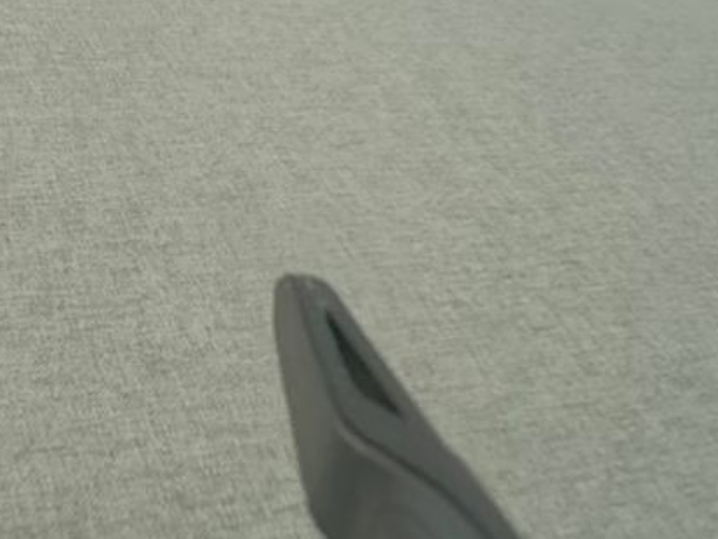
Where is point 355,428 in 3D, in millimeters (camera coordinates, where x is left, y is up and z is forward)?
(0, -15, 84)

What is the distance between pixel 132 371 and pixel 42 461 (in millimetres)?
26

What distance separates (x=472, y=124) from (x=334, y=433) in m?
0.19

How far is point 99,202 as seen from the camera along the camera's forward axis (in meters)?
0.18

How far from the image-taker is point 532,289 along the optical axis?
214 mm

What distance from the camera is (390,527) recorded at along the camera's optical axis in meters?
0.08

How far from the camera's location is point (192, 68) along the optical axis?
0.24m

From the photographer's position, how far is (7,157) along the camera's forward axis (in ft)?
0.59

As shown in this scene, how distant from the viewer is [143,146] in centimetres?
20.2

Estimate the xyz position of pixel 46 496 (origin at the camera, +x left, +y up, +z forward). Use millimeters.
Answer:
(48, -37, 129)

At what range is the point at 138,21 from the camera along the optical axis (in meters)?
0.25

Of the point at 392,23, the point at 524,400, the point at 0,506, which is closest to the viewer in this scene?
the point at 0,506

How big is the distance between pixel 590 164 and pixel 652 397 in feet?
0.28

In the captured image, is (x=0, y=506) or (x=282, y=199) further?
(x=282, y=199)

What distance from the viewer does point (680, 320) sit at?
0.744ft

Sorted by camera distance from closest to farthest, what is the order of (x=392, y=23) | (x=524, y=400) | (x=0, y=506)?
(x=0, y=506), (x=524, y=400), (x=392, y=23)

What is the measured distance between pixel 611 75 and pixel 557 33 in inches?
1.20

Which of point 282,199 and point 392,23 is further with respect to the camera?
point 392,23

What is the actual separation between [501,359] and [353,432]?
0.369 feet

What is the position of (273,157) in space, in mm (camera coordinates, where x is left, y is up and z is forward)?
(21, 28, 217)

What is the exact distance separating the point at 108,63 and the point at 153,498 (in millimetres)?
134

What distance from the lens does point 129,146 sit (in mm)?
200

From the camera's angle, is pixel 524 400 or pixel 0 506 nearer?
pixel 0 506
